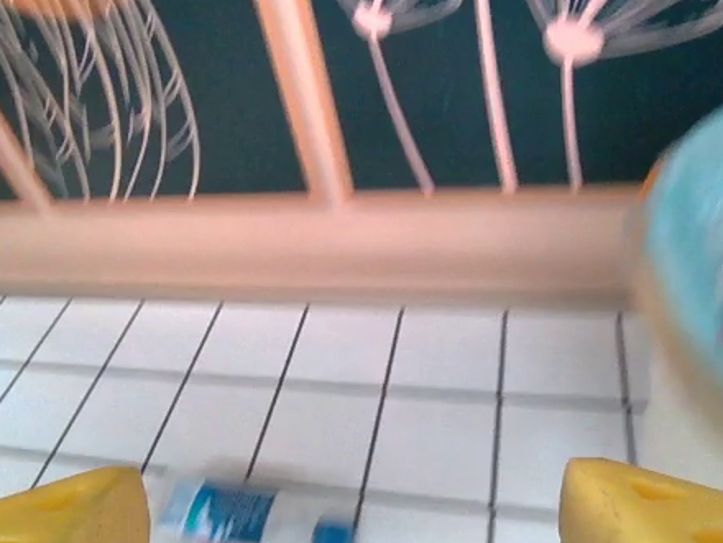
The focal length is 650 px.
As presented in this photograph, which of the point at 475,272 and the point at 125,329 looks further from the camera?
the point at 125,329

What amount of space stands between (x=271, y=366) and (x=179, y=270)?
0.629 ft

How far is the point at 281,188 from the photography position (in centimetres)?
62.9

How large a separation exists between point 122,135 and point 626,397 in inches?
20.23

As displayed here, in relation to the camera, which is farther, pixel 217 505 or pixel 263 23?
pixel 263 23

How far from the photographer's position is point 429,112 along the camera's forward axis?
54.0 centimetres

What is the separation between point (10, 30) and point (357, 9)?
320 mm

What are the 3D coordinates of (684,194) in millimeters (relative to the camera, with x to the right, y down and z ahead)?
(125, -30, 254)

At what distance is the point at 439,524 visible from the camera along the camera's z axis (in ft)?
1.590

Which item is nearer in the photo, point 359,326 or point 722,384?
point 722,384

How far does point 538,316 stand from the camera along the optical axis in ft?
2.007

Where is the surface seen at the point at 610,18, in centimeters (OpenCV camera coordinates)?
(17.6, -17.8, 45.9)

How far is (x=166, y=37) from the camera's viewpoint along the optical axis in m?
0.537

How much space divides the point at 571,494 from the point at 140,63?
563 mm

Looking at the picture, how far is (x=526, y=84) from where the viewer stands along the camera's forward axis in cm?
50.6

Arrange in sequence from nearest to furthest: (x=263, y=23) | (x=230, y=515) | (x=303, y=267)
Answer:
(x=230, y=515), (x=263, y=23), (x=303, y=267)

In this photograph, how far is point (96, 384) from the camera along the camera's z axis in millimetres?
649

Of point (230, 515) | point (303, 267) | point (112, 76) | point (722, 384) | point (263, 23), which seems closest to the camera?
point (722, 384)

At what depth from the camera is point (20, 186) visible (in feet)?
2.298

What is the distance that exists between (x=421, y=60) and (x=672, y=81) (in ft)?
0.613

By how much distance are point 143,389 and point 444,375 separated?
0.294 m

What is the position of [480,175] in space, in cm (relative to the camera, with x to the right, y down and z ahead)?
(10.4, -8.5, 57.3)

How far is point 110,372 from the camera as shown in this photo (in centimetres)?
65.7
